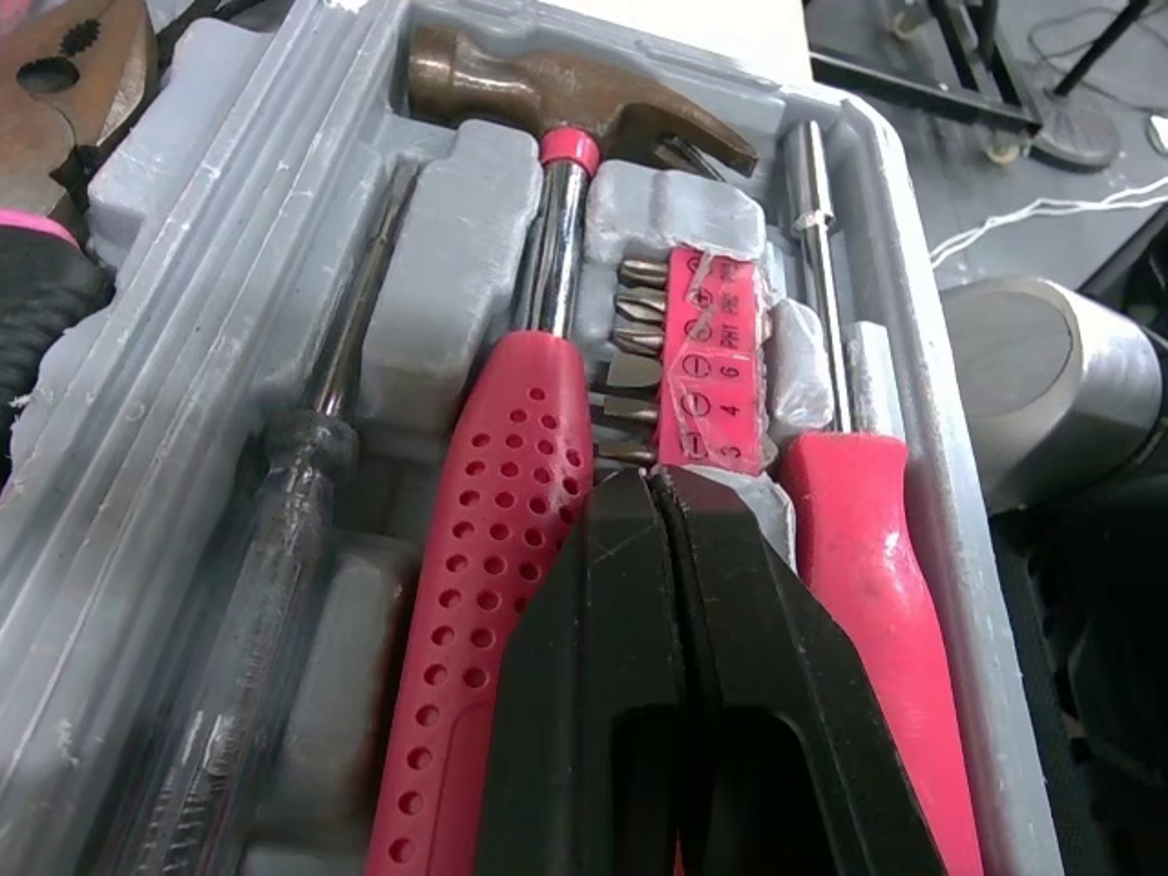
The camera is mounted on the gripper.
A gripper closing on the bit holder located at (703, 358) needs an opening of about 1.7 cm.
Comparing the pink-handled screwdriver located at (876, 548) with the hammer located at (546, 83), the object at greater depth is the hammer.
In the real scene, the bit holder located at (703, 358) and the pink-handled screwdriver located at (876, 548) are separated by 4.0 cm, point to point.
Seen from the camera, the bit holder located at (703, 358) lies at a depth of 12.0 cm.
